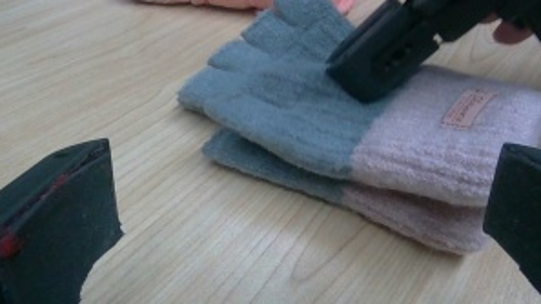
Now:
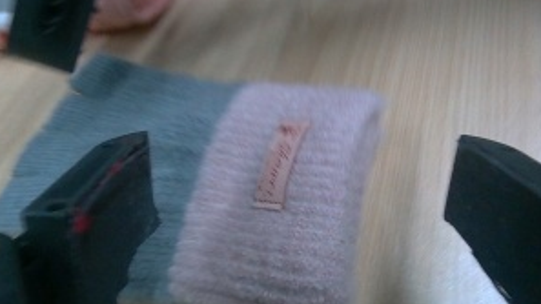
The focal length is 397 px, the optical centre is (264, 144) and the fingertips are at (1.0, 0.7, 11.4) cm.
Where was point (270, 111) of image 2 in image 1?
[463, 80]
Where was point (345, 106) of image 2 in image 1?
[529, 93]
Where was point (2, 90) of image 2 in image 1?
[191, 30]
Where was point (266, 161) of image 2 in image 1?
[459, 102]
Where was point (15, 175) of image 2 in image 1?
[212, 65]
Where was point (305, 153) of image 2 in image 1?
[495, 104]
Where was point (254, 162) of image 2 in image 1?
[444, 104]
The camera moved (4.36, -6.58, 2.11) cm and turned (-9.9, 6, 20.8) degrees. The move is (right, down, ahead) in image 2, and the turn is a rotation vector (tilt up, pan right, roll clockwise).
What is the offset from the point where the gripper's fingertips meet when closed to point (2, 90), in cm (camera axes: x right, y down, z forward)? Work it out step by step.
In image 1: (191, 30)
Lens distortion: small
Without the rotation = (191, 30) rotated by (9.9, -6, -20.8) degrees = (89, -7)
Disparity in y = -7 - 90 = -97 px
Pixels from centre = -7 - 144 = -151 px
Depth = (focal length * move down - pixels from centre * move ahead) / disparity = (397 * (-6.58) - (-151) * 2.11) / (-97) = (-2612.26 - (-318.61)) / (-97) = -2293.65 / (-97) = 23.6 cm
Right of the camera ≈ -15.7 cm
Down from the camera ≈ -3.3 cm
From the fingertips = (right, down, depth) - fingertips = (-15.7, -3.3, 23.6) - (1.0, 0.7, 11.4) = (-16.7, -4.0, 12.2) cm
Would closing now pinch that exact spot? no
